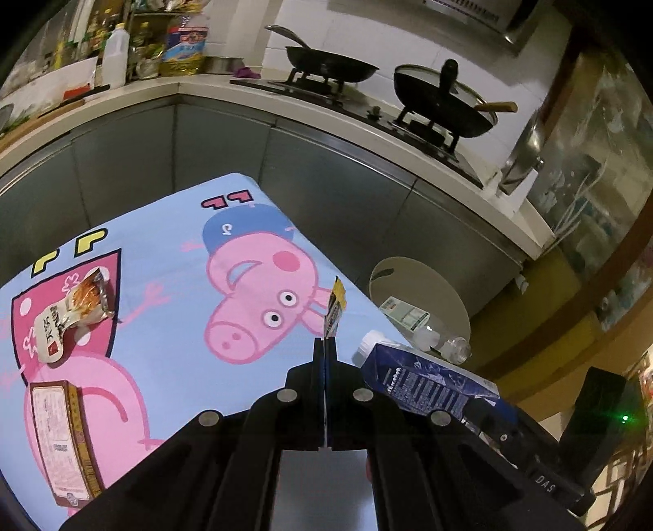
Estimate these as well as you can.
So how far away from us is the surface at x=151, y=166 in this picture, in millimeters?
614 mm

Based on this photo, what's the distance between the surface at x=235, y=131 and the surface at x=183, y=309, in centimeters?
56 cm

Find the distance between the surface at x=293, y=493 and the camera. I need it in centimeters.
16 cm

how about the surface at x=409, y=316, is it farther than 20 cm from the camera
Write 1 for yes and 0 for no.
1

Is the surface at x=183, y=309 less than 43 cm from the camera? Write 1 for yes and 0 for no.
1

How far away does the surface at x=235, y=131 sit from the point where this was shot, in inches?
22 in

